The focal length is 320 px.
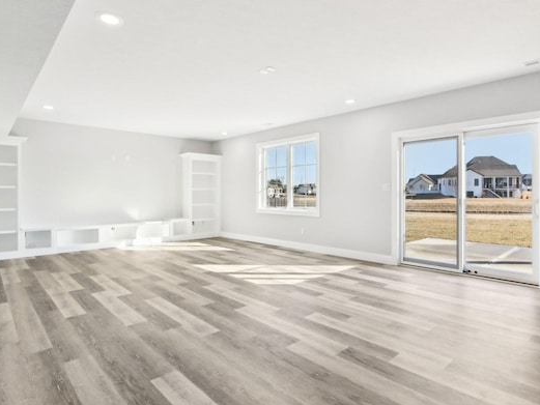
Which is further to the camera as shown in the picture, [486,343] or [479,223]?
[479,223]

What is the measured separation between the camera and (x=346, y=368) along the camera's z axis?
2162mm

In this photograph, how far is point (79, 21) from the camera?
2683 millimetres

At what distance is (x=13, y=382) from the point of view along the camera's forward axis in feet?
6.70

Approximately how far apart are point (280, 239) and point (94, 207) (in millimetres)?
4081

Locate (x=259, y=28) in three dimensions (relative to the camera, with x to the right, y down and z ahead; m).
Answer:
(-0.09, -1.54, 2.83)

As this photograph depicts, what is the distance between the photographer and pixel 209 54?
3.36 m

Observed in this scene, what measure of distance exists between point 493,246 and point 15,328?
590cm

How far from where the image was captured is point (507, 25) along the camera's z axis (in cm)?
274

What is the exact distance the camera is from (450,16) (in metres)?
2.60

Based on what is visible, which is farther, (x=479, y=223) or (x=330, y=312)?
(x=479, y=223)

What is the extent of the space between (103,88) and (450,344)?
494 cm

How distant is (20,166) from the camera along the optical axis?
5989 mm

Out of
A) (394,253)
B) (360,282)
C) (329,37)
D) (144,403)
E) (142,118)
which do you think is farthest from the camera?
(142,118)

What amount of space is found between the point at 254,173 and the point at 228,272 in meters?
3.47

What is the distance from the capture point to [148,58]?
346 centimetres

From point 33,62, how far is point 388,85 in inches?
155

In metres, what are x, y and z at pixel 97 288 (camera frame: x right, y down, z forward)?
(-2.10, 1.05, 4.01)

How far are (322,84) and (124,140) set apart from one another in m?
5.14

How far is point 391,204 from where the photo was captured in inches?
205

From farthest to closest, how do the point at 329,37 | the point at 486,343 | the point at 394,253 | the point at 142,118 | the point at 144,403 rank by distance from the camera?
the point at 142,118 > the point at 394,253 > the point at 329,37 > the point at 486,343 > the point at 144,403

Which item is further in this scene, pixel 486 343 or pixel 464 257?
pixel 464 257

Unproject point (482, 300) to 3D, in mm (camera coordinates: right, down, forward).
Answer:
(2306, 1066, 3477)
